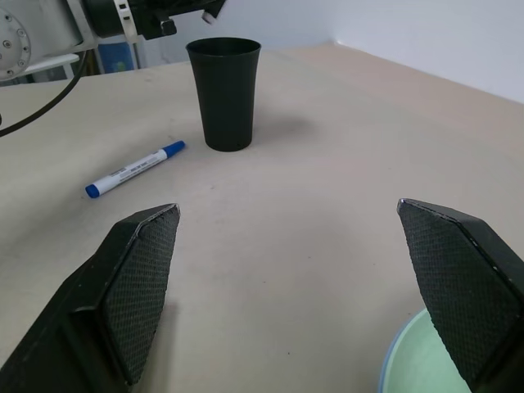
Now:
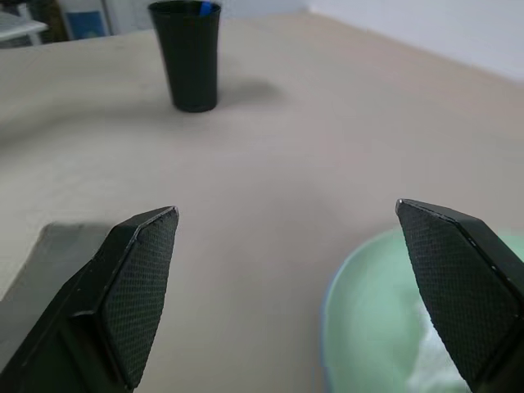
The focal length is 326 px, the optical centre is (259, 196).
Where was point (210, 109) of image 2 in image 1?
[244, 147]
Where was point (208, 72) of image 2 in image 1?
[243, 110]
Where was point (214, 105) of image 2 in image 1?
[248, 143]
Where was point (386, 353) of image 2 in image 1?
out of view
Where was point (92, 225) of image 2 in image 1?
hidden
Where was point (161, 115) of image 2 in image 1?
[193, 153]
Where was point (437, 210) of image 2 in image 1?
on the gripper
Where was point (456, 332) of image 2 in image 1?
on the gripper
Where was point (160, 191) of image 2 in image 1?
[194, 238]
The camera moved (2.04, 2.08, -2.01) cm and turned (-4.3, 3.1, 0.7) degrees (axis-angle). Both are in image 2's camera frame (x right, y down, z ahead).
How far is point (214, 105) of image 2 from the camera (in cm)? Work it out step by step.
Same point in image 1: (248, 143)
Lens distortion: small
Without the rotation = (248, 143) rotated by (4.3, -3.1, -0.7) degrees = (229, 118)
Shift in x = 229 - 214 = 15 px
Pixels from centre = 229 - 259 = -30 px
Depth = (focal length * move right - pixels from centre * move ahead) / shift = (326 * 2.04 - (-30) * (-2.01)) / 15 = (665.04 - 60.3) / 15 = 604.74 / 15 = 40.3 cm
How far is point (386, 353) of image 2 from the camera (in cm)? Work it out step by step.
Same point in image 1: out of view, so can't triangulate
Estimated depth: about 17.8 cm
